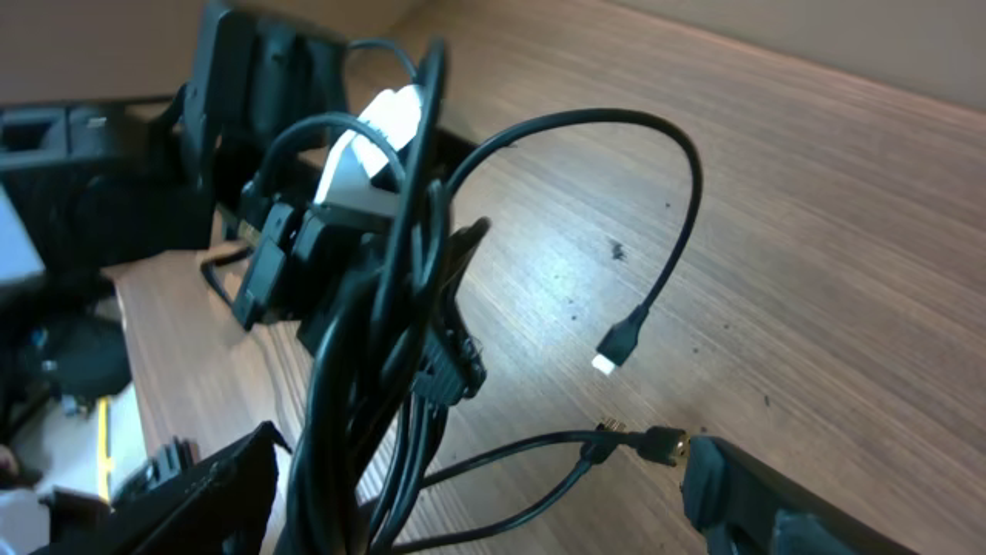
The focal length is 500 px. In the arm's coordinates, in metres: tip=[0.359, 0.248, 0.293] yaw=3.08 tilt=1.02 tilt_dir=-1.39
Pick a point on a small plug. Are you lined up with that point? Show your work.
Small plug: pixel (604, 363)
Where the gripper would land if lowered vertically: (651, 546)
Gap right in the image ≈ -0.017 m
Gap up in the image ≈ 0.133 m
Image right, in the arm's axes = (cos(yaw), sin(yaw)) = (cos(3.08), sin(3.08)) = (-0.998, 0.062)
Image up, in the arm's axes = (-sin(yaw), cos(yaw)) = (-0.062, -0.998)
Move = gap right × image right + gap up × image up = -0.017 × (-0.998, 0.062) + 0.133 × (-0.062, -0.998) = (0.009, -0.134) m
Goal = tip + move = (0.359, 0.248) + (0.009, -0.134) = (0.368, 0.114) m
Distance to move = √(0.009² + (-0.134)²) = 0.134 m
Lined up (within 0.02 m)? 0.134 ≥ 0.02, so no
